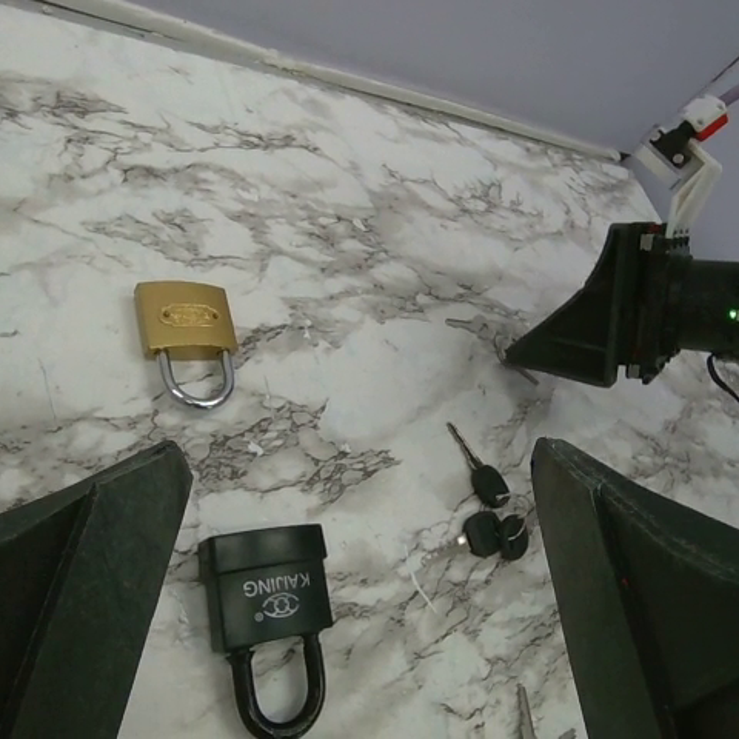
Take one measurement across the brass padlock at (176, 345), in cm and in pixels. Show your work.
Physical size ≈ 4.7 cm
Edge pixels: (144, 351), (234, 336)
Apparent size = sqrt((234 - 144)^2 + (351 - 336)^2) = 91 px
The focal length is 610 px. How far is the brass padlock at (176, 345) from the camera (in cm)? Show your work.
Depth = focal length * physical size / apparent size = 610 * 4.7 / 91 = 31.5 cm
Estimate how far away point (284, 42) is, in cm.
50.7
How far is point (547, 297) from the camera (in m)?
0.54
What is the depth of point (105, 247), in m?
0.32
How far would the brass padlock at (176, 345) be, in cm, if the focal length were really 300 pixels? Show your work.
Depth = focal length * physical size / apparent size = 300 * 4.7 / 91 = 15.5 cm
